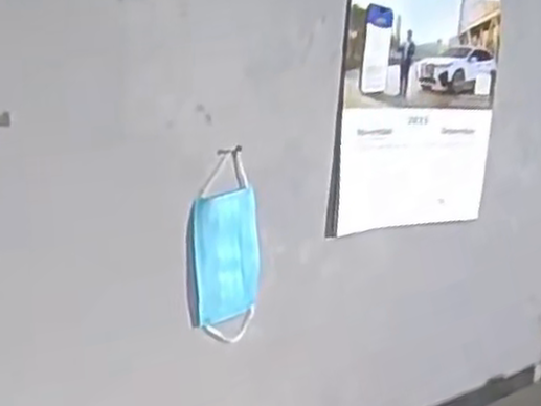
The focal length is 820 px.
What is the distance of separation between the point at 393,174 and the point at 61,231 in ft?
1.661

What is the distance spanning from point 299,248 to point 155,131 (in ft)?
0.957

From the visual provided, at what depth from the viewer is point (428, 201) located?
127.6 cm

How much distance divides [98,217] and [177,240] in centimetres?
11.1

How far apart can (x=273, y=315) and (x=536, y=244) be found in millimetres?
647

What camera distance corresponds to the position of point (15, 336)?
0.936 meters

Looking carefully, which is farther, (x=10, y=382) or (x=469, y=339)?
(x=469, y=339)

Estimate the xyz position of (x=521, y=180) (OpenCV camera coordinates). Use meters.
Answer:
(0.474, -0.042, 1.504)

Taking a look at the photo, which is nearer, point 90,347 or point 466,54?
point 90,347

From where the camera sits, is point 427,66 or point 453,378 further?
point 453,378

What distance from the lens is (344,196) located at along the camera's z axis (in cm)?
118.5

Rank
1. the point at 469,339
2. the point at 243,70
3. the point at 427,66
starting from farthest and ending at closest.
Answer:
the point at 469,339
the point at 427,66
the point at 243,70

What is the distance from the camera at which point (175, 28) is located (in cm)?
98.0

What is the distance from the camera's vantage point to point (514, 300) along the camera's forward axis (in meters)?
1.608

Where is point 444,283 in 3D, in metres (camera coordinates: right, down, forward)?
(0.327, 0.151, 1.520)

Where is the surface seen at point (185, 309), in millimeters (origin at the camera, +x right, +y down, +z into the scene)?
(-108, 137, 1079)

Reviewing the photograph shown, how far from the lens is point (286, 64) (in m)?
1.084

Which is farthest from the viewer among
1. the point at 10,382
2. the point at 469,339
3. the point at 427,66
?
the point at 469,339

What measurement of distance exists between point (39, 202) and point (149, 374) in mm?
266

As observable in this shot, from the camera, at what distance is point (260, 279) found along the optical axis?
44.47 inches

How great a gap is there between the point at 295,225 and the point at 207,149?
193 mm

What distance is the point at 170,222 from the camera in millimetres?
1042

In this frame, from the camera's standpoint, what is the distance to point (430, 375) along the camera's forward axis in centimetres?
160.5
